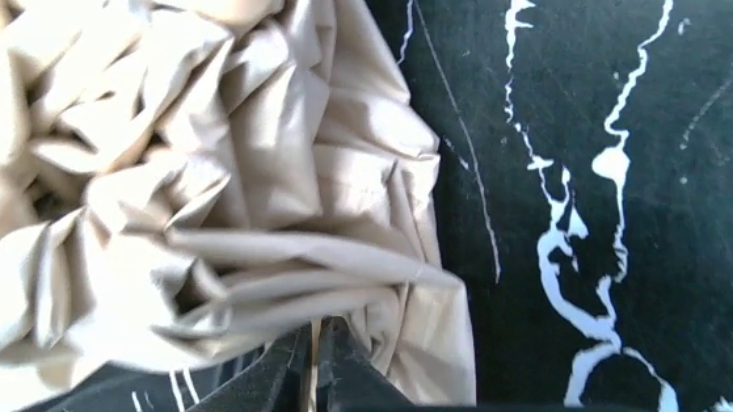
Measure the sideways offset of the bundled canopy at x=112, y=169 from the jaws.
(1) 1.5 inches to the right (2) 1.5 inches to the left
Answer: (2) 1.5 inches to the left
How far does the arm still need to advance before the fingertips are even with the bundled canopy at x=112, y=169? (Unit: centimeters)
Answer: 0.6 centimeters.
